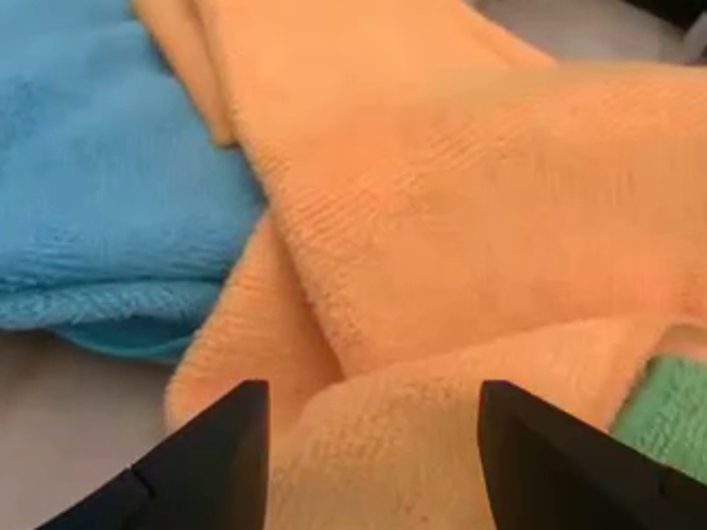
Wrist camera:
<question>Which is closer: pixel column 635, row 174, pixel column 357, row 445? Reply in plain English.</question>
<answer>In this photo, of pixel column 635, row 174 and pixel column 357, row 445, the one closer to the camera is pixel column 357, row 445.</answer>
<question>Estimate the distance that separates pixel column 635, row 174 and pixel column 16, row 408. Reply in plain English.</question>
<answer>The actual distance between pixel column 635, row 174 and pixel column 16, row 408 is close to 15.2 centimetres.</answer>
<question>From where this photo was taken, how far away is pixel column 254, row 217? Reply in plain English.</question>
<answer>Relative to the camera, pixel column 254, row 217 sits at a depth of 15.8 centimetres.</answer>
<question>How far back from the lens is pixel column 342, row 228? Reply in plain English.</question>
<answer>Looking through the camera, pixel column 342, row 228 is about 14.9 centimetres away.</answer>
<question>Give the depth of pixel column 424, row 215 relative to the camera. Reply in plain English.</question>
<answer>The distance between the lens and pixel column 424, row 215 is 15.4 centimetres.</answer>
